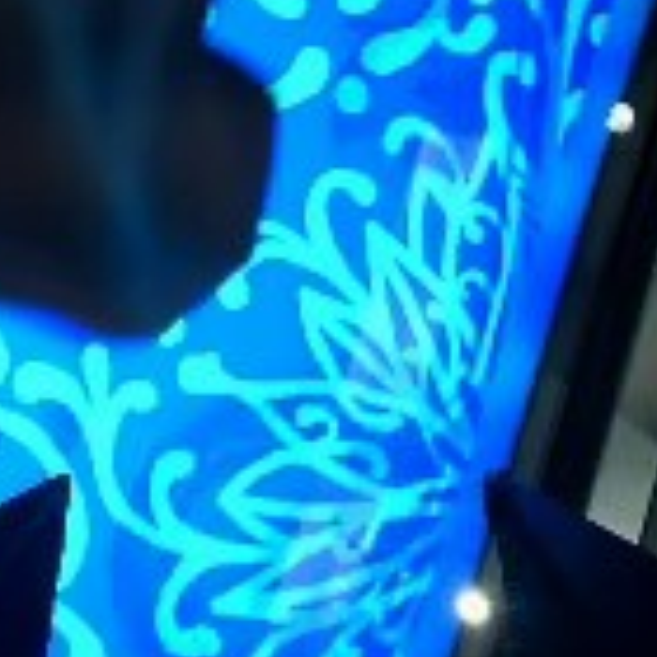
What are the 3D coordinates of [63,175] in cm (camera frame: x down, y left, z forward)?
(-4.8, 8.4, 35.2)

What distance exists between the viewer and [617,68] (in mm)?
426

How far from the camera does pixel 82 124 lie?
35.5 centimetres

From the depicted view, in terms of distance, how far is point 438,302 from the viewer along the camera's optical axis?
398mm

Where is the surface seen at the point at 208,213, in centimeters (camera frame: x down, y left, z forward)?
(-3.8, 3.9, 37.0)

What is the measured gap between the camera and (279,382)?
0.377 meters

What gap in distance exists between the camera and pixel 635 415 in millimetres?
420

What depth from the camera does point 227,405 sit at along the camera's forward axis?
370 mm

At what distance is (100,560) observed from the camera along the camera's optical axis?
0.354m

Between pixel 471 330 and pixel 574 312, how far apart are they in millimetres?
43

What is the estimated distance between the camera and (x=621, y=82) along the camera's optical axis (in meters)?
0.426

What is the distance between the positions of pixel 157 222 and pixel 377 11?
4.28 inches

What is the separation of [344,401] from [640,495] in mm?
120

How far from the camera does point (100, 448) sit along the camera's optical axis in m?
0.355

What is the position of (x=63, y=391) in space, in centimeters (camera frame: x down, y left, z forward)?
(2.0, 8.3, 35.0)

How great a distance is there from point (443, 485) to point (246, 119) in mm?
143

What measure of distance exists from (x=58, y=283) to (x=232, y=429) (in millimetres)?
74

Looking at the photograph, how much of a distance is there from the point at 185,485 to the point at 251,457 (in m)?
0.024
